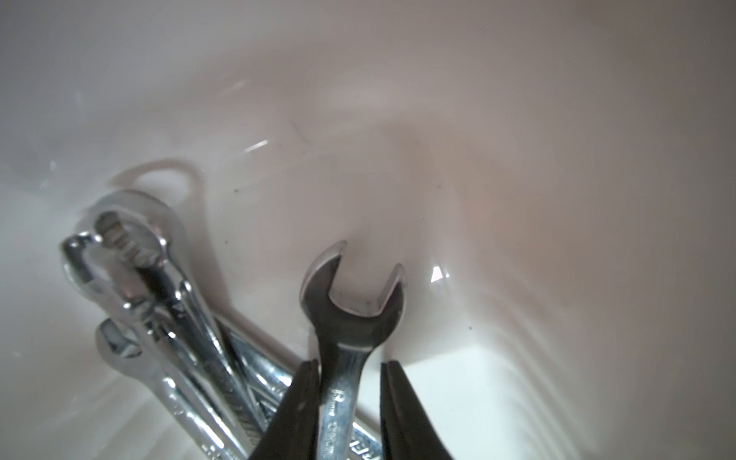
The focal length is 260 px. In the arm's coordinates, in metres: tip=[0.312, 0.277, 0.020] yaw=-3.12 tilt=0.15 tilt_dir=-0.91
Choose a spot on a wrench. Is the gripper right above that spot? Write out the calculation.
Wrench: pixel (351, 334)
Spot straight below the gripper: (359, 376)
Gap right in the image ≈ -0.003 m
Gap up in the image ≈ 0.022 m
Image right, in the arm's axes = (cos(yaw), sin(yaw)) = (cos(-3.12), sin(-3.12)) = (-1.000, -0.022)
Image up, in the arm's axes = (-sin(yaw), cos(yaw)) = (0.022, -1.000)
Move = gap right × image right + gap up × image up = -0.003 × (-1.000, -0.022) + 0.022 × (0.022, -1.000) = (0.003, -0.022) m
New position = tip + move = (0.312, 0.277) + (0.003, -0.022) = (0.315, 0.255) m
Distance to move = √(0.003² + (-0.022)²) = 0.022 m
Lined up (within 0.02 m)? 0.022 ≥ 0.02, so no
